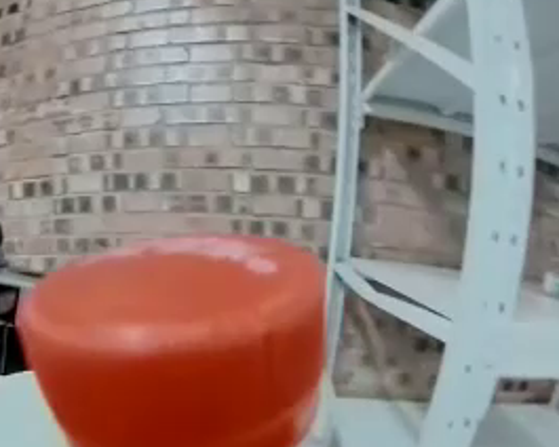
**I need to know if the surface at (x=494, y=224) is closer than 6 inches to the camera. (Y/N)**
N.

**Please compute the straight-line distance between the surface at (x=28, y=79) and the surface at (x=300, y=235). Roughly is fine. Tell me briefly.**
About 39 inches.

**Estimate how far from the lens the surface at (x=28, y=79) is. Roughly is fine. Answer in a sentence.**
That's 34 inches.

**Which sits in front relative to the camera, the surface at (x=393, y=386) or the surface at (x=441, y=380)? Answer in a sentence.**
The closer one is the surface at (x=441, y=380).

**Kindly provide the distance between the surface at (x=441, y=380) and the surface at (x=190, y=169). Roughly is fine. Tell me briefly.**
About 31 inches apart.

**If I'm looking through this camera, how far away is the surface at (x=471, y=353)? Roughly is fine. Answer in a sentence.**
That's 10 inches.

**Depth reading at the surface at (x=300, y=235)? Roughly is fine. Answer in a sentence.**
The surface at (x=300, y=235) sits about 35 inches away.

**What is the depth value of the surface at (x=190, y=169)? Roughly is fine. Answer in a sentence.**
I'd estimate 35 inches.

